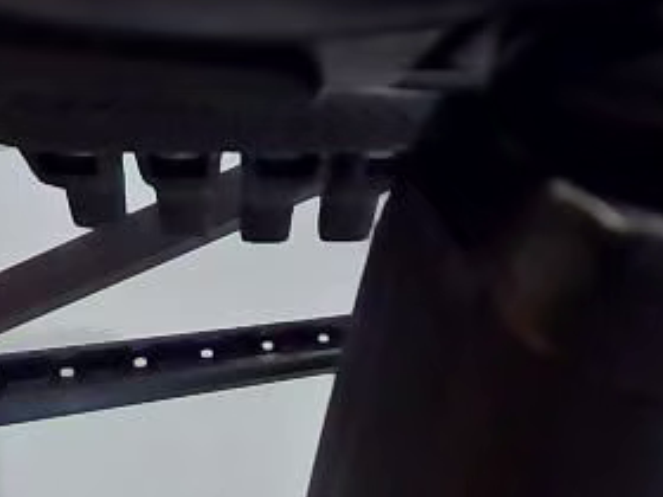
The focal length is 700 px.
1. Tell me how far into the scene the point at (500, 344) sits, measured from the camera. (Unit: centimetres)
Depth: 5.3 centimetres.
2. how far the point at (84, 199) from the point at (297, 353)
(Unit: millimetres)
Looks like 509 millimetres.
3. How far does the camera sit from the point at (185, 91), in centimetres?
6.2 centimetres or so.
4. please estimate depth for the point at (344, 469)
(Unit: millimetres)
64 millimetres from the camera.
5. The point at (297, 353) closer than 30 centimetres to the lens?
No.
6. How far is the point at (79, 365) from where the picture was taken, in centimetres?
I'd say 50.7 centimetres.
